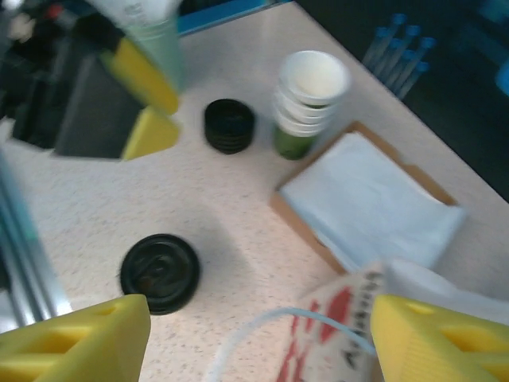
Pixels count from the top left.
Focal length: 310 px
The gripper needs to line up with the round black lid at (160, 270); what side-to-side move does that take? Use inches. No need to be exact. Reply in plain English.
The left-right offset of the round black lid at (160, 270) with respect to the end effector is 4 in to the left.
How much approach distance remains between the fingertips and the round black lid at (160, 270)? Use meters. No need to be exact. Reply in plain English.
Looking down the gripper's axis, the fingertips are behind the round black lid at (160, 270) by 0.20 m.
